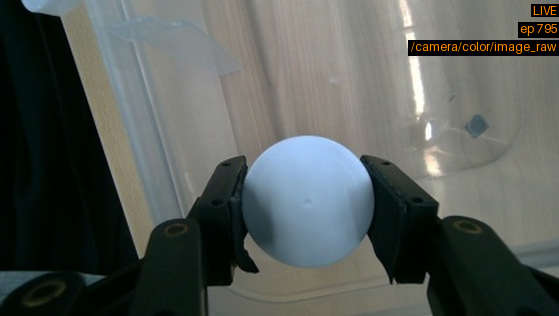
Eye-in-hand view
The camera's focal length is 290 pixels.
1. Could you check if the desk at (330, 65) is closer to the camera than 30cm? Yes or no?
yes
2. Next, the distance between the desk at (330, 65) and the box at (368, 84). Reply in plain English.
The desk at (330, 65) and the box at (368, 84) sit about 2.6cm from each other.
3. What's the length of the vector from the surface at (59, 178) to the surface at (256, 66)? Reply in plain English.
The real-world distance between the surface at (59, 178) and the surface at (256, 66) is approximately 16.6cm.
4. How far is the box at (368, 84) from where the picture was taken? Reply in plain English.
In this image, the depth of the box at (368, 84) is roughly 17.3cm.
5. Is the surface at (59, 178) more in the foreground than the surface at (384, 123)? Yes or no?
no
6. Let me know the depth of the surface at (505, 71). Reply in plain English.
The distance between the camera and the surface at (505, 71) comes out to 16.8cm.
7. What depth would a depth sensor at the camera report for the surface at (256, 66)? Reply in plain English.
From the lens, the surface at (256, 66) is about 17.4cm away.
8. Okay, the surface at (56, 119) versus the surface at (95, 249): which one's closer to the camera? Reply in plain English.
Between the surface at (95, 249) and the surface at (56, 119), the nearer to the camera turns out to be the surface at (56, 119).
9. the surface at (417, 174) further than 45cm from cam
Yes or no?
no
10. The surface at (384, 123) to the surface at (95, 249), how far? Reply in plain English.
The 3D distance between the surface at (384, 123) and the surface at (95, 249) comes to 26.6cm.
